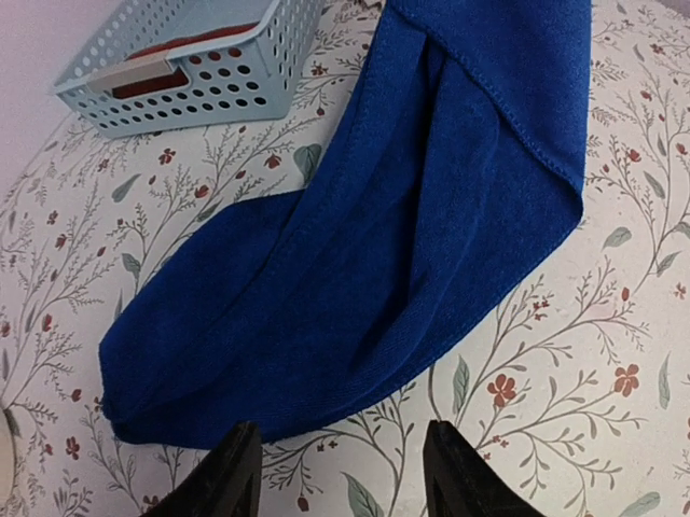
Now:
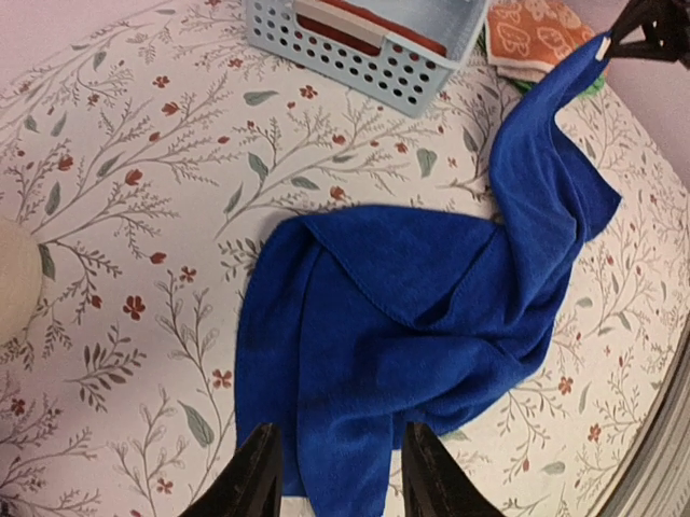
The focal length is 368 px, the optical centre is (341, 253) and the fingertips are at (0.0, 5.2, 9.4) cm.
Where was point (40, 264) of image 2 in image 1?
[8, 428]
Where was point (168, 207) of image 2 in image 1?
[73, 341]
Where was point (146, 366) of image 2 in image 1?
[95, 502]
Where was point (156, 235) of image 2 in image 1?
[71, 373]
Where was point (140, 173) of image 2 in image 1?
[50, 317]
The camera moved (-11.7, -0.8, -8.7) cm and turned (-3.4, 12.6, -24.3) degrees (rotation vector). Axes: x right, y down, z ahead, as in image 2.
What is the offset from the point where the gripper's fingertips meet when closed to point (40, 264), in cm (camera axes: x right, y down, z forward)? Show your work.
Match in image 1: (8, 428)
Lens distortion: too large to triangulate
Depth by eye ≈ 21.3 cm
Right of the camera ≈ -22.7 cm
Down from the camera ≈ 0.8 cm
Offset = (right, down, depth) - fingertips = (-22.7, 0.8, 21.3) - (0.0, 5.2, 9.4) = (-22.7, -4.4, 11.9) cm
Between the fingers? no
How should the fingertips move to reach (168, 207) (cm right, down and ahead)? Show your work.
Match in image 1: (73, 341)
Lens distortion: too large to triangulate
Depth by eye ≈ 25.4 cm
Right of the camera ≈ -13.0 cm
Down from the camera ≈ -3.4 cm
Offset = (right, down, depth) - fingertips = (-13.0, -3.4, 25.4) - (0.0, 5.2, 9.4) = (-13.0, -8.6, 16.0) cm
Between the fingers? no
